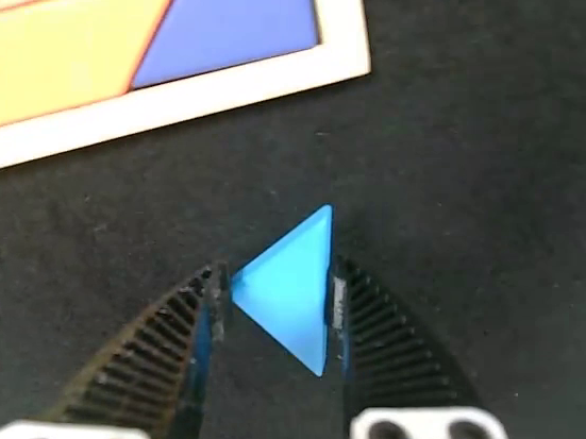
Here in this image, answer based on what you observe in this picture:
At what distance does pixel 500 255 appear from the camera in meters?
0.170

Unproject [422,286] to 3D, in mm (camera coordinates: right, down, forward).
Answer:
(45, 23, 172)

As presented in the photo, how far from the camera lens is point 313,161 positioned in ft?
0.477

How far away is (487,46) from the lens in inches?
5.37

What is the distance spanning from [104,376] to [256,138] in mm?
78

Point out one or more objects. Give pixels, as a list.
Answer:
- triangle [288,293]

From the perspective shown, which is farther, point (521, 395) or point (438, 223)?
point (521, 395)

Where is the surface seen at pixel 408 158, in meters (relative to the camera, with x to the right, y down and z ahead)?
(0.035, -0.019, 0.149)

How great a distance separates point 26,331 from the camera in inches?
6.32

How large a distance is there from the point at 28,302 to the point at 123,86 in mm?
81

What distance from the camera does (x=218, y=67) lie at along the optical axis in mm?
124

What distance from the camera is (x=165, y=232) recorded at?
5.92 inches

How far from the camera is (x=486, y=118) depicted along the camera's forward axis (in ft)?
0.479

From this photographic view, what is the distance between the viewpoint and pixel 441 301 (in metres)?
0.176

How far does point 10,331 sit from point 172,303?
0.277 ft

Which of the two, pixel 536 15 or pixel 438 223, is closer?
pixel 536 15

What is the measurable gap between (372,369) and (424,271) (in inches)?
3.23

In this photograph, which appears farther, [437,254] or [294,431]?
[294,431]
